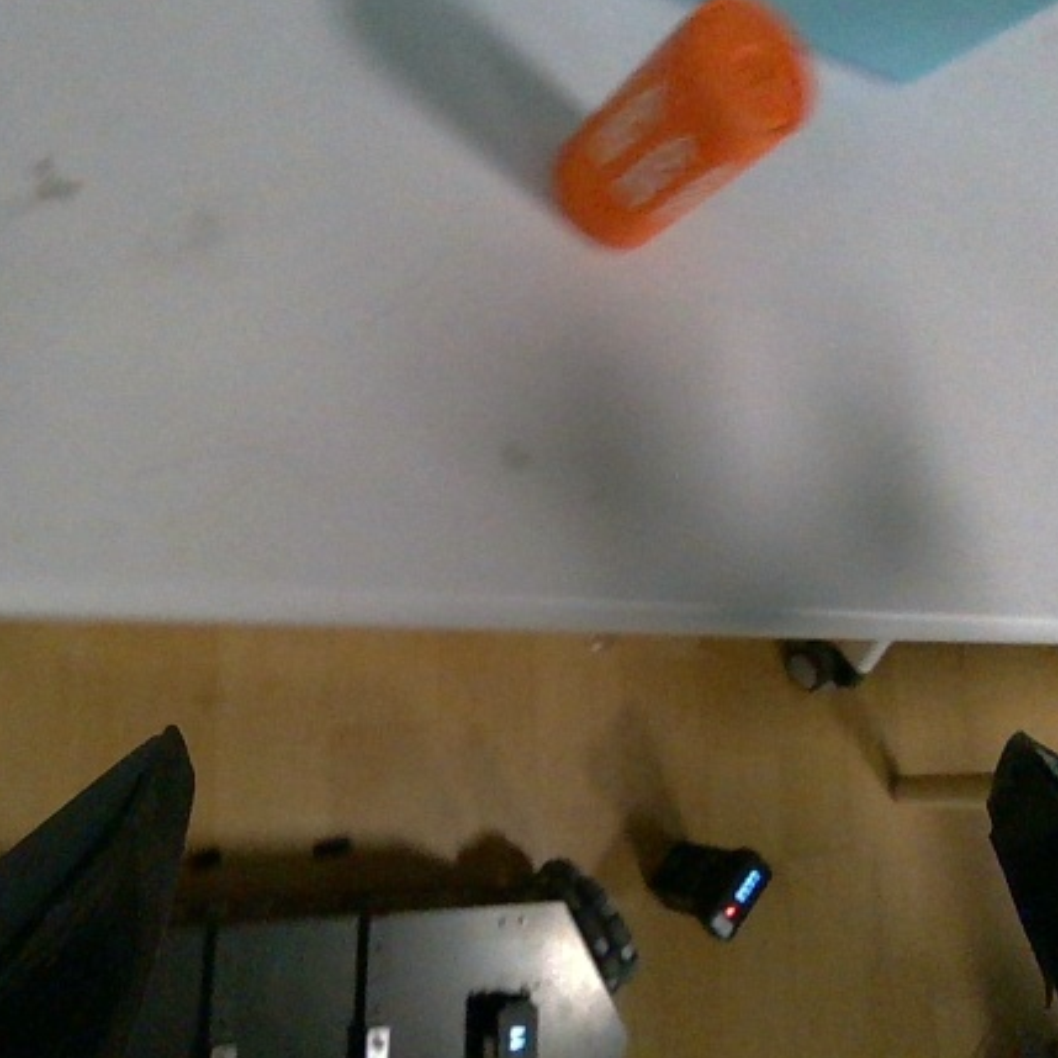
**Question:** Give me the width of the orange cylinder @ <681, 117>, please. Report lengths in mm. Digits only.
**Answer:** 43

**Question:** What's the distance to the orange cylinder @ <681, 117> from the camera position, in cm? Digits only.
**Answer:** 27.7

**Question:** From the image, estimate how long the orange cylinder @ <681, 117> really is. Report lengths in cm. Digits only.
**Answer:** 8.8

